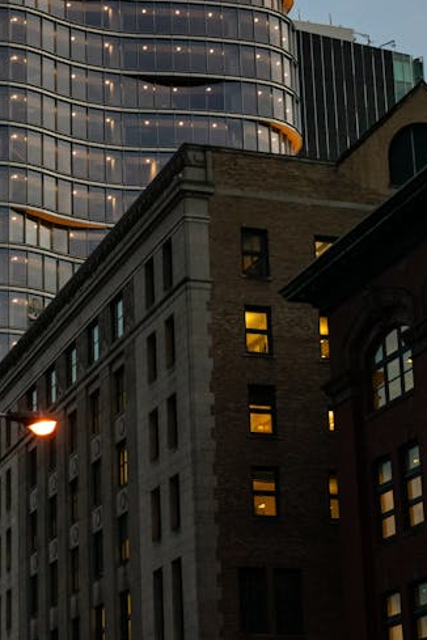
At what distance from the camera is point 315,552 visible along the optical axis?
6280cm

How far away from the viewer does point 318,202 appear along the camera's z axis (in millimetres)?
66753

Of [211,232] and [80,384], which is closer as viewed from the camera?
[211,232]

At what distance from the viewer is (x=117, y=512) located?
7059 cm

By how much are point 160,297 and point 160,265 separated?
1.44 m

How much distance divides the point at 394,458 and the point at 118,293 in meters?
23.2

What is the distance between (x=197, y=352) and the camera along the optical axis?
6293cm

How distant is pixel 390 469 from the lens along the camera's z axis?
52.9 metres

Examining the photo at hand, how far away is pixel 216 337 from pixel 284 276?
4.06 m

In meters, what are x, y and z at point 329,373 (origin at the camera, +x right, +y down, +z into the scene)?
(4.43, 2.05, 63.07)

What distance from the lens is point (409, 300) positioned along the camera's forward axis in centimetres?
5198

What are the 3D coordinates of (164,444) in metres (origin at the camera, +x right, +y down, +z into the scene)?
(-1.94, 4.91, 65.13)

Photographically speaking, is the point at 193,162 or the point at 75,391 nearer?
the point at 193,162

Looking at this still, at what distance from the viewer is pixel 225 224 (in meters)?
65.0

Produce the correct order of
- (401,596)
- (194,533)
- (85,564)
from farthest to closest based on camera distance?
(85,564) → (194,533) → (401,596)

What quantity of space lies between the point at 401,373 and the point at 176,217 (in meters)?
15.7

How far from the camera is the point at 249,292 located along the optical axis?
64519 mm

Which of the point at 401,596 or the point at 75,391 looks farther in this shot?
the point at 75,391

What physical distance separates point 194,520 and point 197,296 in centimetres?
868

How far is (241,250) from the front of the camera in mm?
65040

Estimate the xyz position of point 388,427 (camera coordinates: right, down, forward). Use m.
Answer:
(5.63, 3.46, 53.09)

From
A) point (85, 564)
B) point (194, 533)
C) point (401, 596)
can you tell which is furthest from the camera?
point (85, 564)

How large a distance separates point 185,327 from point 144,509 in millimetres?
8127
